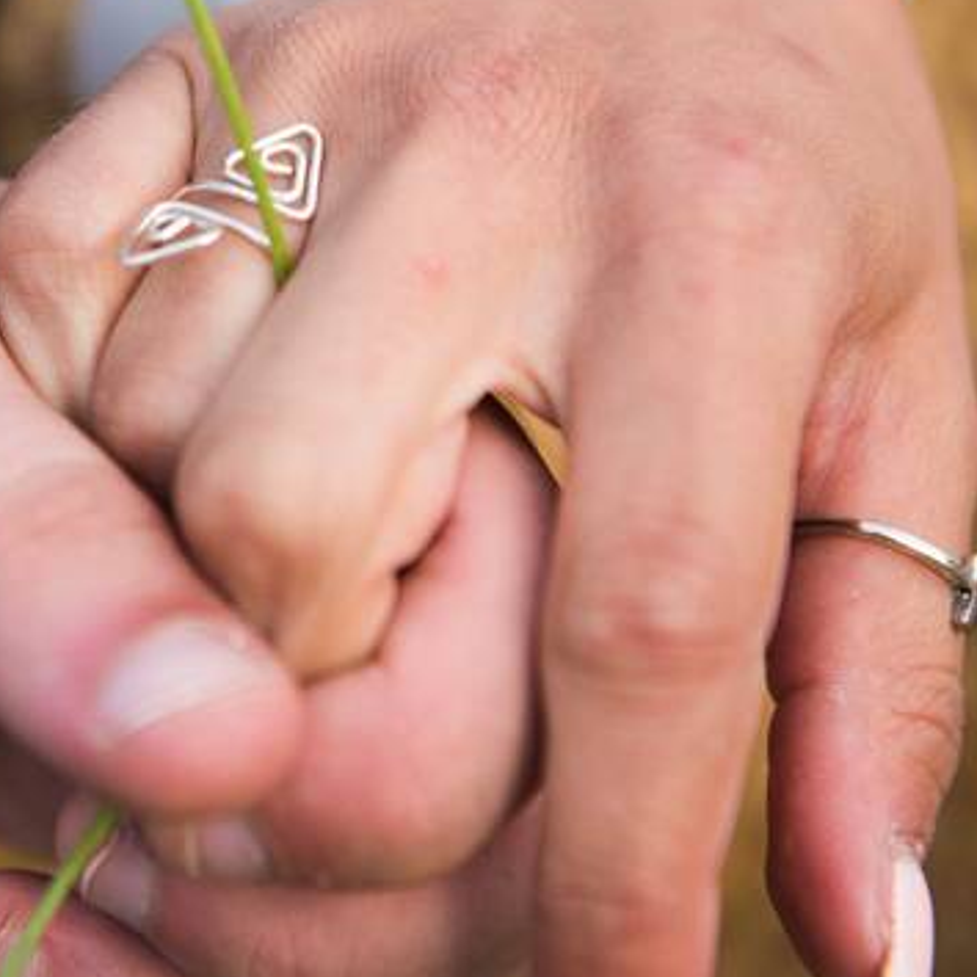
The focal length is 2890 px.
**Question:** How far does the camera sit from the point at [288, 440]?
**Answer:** about 10.7 inches

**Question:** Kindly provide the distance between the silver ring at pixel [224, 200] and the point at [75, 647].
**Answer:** about 2.2 inches

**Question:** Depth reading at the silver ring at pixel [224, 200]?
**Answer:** about 11.8 inches

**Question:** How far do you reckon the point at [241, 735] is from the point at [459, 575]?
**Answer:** about 1.2 inches

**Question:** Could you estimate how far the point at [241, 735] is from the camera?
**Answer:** about 10.4 inches

